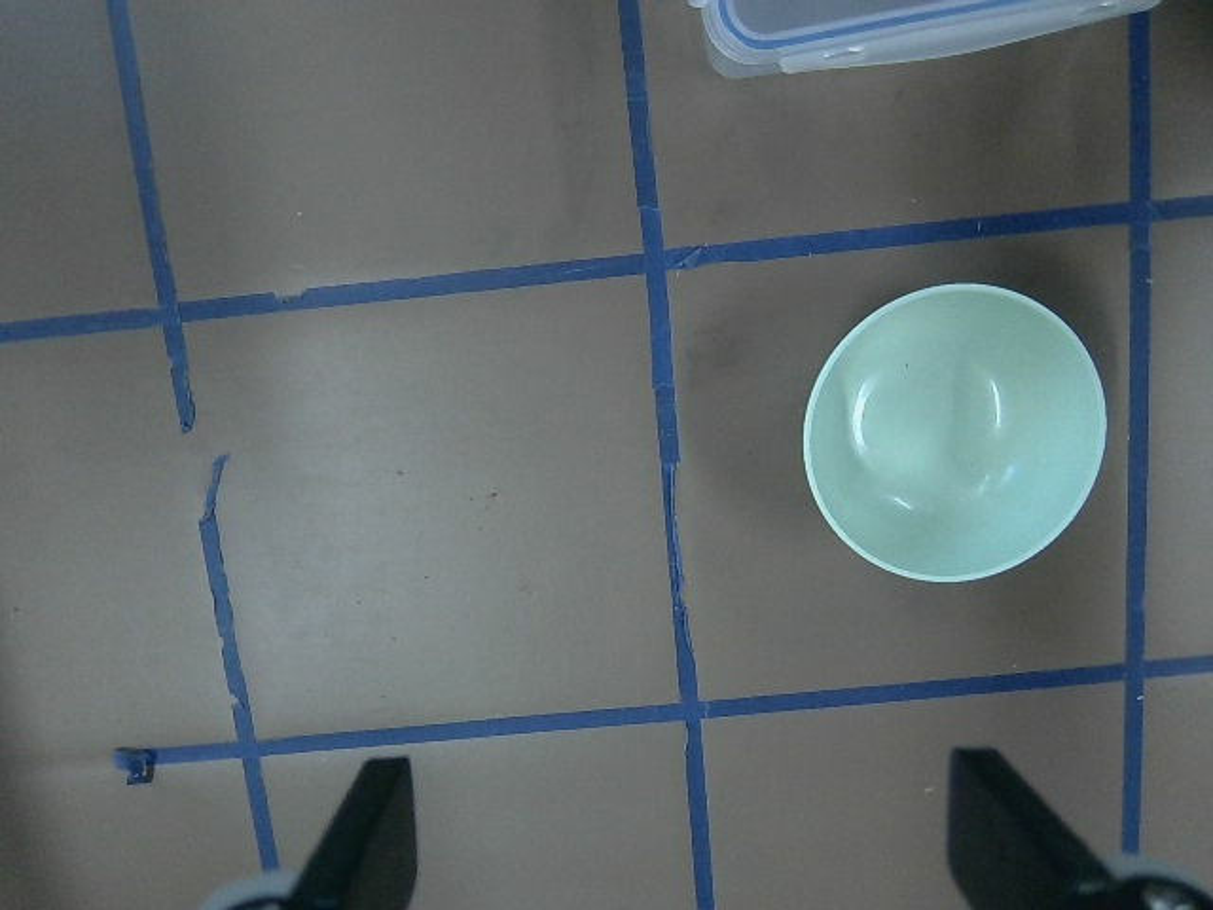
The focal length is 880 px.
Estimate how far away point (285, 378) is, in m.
0.452
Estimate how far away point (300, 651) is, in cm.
47.9
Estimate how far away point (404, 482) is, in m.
0.460
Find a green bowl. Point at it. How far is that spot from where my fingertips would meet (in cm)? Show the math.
Where the fingertips would meet: pixel (675, 772), depth ≈ 16.0 cm
Green bowl: pixel (958, 418), depth ≈ 44.1 cm
Forward = object depth − fingertip depth = 44.1 − 16.0 = 28.1 cm
Right of the fingertips ≈ 16.2 cm
Down from the fingertips ≈ -7.6 cm
Straight-line distance = √(forward² + right² + down²) = √(28.1² + 16.2² + (-7.6)²) = 33.3 cm
